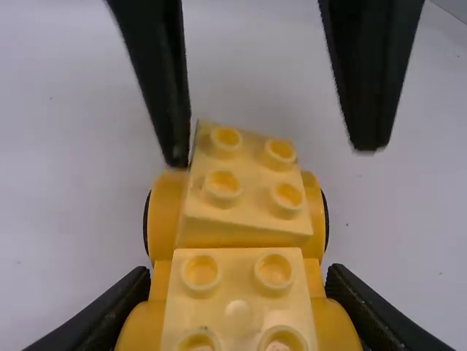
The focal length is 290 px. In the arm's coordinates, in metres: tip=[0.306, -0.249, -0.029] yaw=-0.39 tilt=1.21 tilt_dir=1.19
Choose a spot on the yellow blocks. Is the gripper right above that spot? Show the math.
Yellow blocks: pixel (240, 314)
Going straight down, the gripper lands at: (241, 281)
Gap right in the image ≈ 0.000 m
Gap up in the image ≈ -0.021 m
Image right, in the arm's axes = (cos(yaw), sin(yaw)) = (cos(-0.39), sin(-0.39)) = (0.925, -0.380)
Image up, in the arm's axes = (-sin(yaw), cos(yaw)) = (0.380, 0.925)
Move = gap right · image right + gap up · image up = 0.000 · (0.925, -0.380) + (-0.021) · (0.380, 0.925) = (-0.008, -0.019) m
Target = tip + move = (0.306, -0.249) + (-0.008, -0.019) = (0.298, -0.268) m
Length of the move = √((-0.008)² + (-0.019)²) = 0.021 m
Lined up (within 0.02 m)? 0.021 ≥ 0.02, so no
